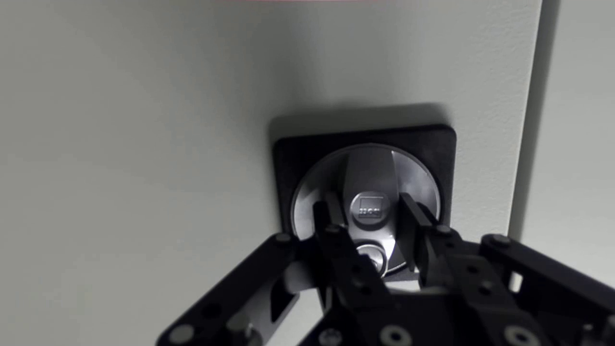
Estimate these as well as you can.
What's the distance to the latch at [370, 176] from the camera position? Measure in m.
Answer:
0.150 m
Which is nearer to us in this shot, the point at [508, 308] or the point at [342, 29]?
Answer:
the point at [508, 308]
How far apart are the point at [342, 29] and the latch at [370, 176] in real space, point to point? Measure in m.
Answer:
0.064 m
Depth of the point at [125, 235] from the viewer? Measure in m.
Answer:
0.166 m
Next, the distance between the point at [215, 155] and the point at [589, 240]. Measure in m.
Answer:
0.194 m
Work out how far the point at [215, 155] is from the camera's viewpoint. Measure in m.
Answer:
0.152 m
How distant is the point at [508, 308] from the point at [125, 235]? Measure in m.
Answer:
0.164 m
